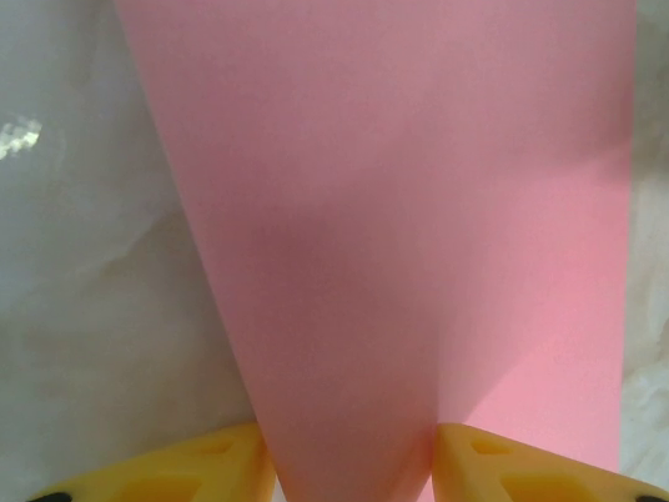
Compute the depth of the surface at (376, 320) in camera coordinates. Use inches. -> 3.4 inches.
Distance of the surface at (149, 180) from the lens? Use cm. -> I'd say 7.0 centimetres.
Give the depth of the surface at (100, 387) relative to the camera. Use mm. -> I'd estimate 77 millimetres.
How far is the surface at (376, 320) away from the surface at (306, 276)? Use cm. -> It comes to 1.6 centimetres.
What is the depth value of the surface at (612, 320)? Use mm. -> Looks like 113 millimetres.
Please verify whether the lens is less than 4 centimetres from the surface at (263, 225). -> no
